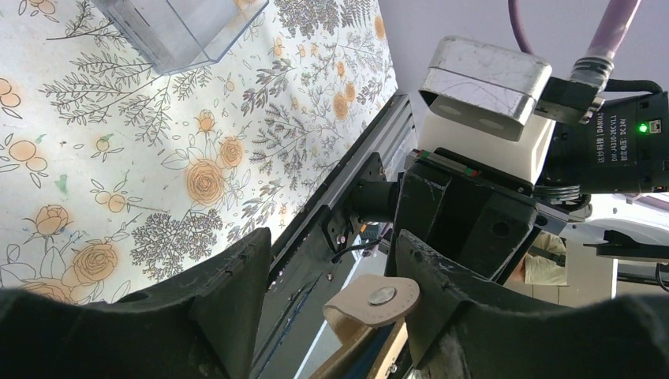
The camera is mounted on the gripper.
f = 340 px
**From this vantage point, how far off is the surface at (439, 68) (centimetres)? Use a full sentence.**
Along the camera's viewing axis, the surface at (439, 68) is 12.8 cm out.

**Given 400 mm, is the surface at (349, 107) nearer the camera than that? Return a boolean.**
False

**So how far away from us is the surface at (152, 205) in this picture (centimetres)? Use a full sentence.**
The surface at (152, 205) lies at roughly 26.6 cm from the camera.

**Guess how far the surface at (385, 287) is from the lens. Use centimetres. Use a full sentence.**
In camera coordinates, the surface at (385, 287) has a depth of 11.7 cm.

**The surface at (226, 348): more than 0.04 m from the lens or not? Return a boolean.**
True

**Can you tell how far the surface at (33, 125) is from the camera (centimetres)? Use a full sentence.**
The camera is separated from the surface at (33, 125) by 20.4 cm.

